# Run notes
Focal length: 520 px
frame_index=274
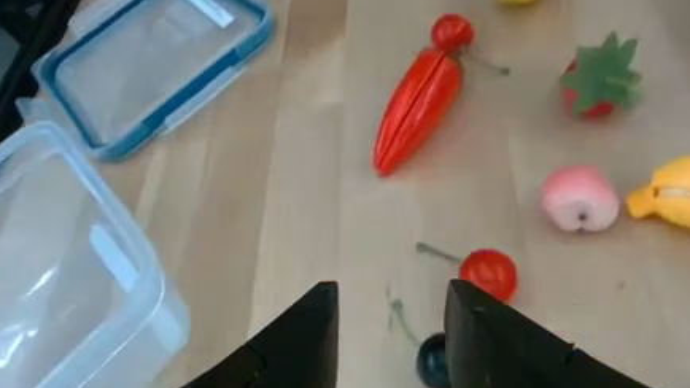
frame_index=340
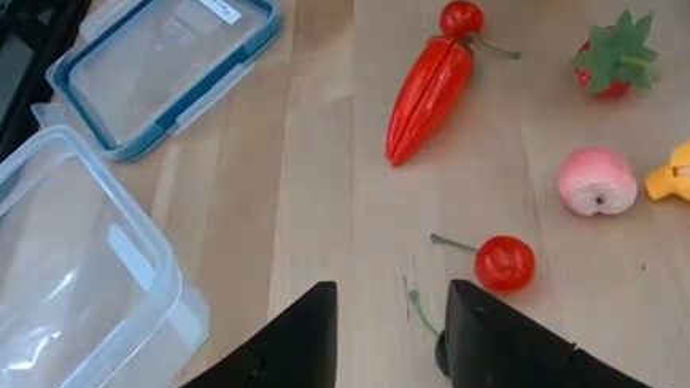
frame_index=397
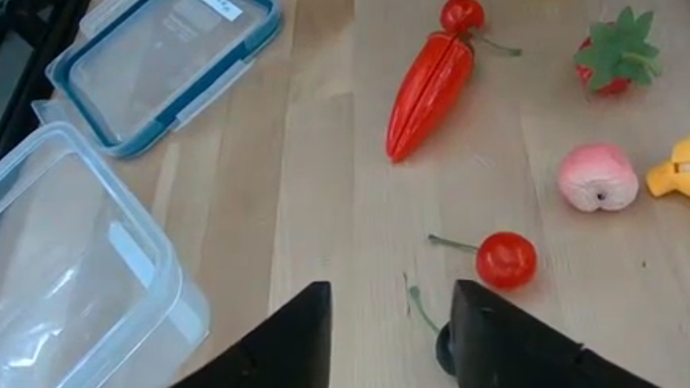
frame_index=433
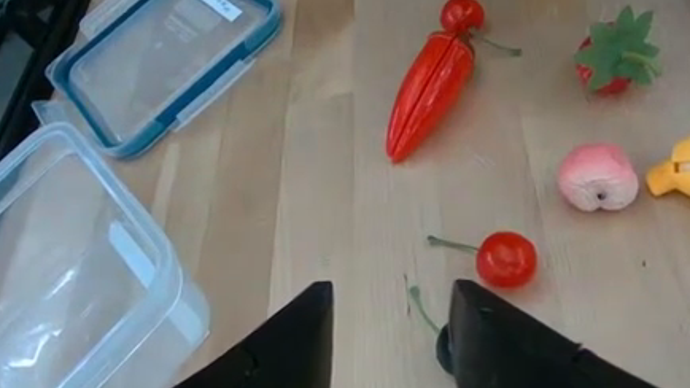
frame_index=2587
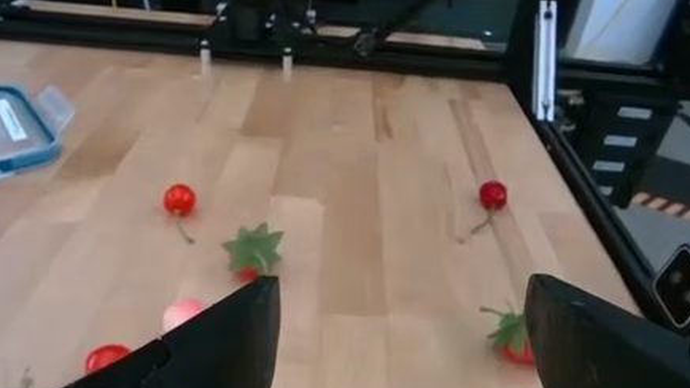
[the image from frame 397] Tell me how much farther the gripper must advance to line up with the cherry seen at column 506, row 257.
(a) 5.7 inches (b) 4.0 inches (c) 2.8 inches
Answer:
(b)
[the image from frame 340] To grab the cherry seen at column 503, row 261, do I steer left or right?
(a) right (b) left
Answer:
(a)
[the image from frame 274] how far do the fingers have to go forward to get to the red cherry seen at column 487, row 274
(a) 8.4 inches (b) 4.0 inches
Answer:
(b)
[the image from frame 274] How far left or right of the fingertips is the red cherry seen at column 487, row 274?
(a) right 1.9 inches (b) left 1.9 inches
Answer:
(a)
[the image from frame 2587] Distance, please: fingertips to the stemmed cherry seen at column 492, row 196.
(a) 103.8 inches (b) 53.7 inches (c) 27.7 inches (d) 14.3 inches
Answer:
(d)
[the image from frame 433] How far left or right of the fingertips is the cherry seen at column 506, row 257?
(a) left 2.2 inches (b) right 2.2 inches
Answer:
(b)
